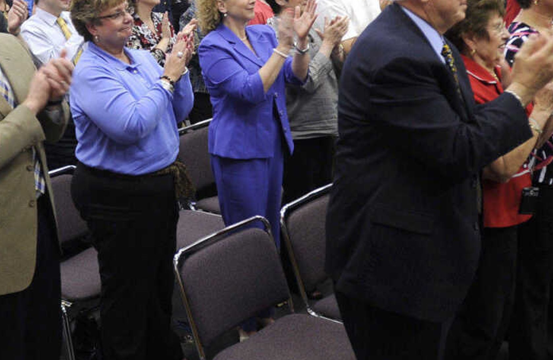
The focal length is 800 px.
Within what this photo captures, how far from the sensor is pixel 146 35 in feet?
14.1

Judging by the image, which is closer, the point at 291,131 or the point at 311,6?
the point at 311,6

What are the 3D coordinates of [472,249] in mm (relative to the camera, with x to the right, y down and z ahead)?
(489, 171, 2097)

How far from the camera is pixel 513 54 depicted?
2.73 meters

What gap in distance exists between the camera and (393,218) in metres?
1.98

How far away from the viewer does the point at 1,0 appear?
4.86 m

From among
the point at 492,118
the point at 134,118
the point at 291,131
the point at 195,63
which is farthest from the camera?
the point at 195,63

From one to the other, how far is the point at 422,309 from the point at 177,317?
6.38 ft

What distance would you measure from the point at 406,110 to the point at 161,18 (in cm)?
306

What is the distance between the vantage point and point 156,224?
2.79 m

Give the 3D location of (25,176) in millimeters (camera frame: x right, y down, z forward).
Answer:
(-696, -11, 2185)

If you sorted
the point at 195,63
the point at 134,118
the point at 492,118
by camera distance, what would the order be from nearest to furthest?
the point at 492,118
the point at 134,118
the point at 195,63

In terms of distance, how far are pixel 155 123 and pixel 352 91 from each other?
84cm

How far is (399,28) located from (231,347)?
1189mm

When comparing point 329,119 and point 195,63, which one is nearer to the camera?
point 329,119

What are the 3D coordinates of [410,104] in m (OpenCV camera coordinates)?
(0.31, -0.18, 1.87)

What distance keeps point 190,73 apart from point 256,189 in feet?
6.80

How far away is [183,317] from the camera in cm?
377

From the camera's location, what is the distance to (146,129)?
2554 mm

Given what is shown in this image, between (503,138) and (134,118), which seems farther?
(134,118)

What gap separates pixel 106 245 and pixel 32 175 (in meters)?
0.62

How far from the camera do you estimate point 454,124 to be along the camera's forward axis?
6.20 ft

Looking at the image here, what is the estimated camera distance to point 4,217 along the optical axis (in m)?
2.14
